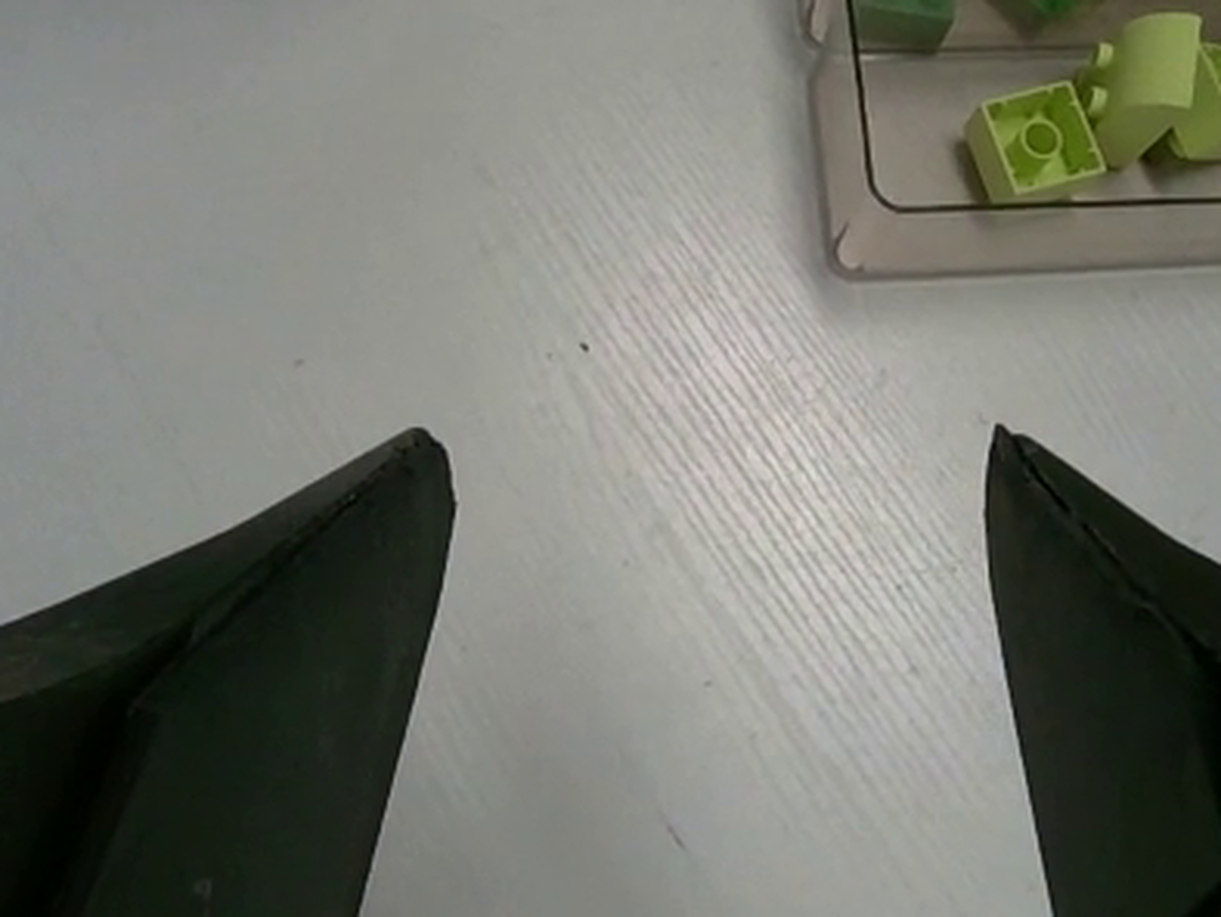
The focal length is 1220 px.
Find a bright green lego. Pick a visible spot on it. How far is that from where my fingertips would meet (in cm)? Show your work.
Where the fingertips would meet: pixel (714, 463), depth ≈ 14.9 cm
Bright green lego: pixel (1030, 140), depth ≈ 38.8 cm
Forward = object depth - fingertip depth = 38.8 - 14.9 = 23.9 cm
Right of the fingertips ≈ 9.1 cm
Down from the fingertips ≈ -7.7 cm
Straight-line distance = √(forward² + right² + down²) = √(23.9² + 9.1² + (-7.7)²) = 26.7 cm
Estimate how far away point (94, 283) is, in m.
0.351
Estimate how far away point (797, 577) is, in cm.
35.4
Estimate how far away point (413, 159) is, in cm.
37.4
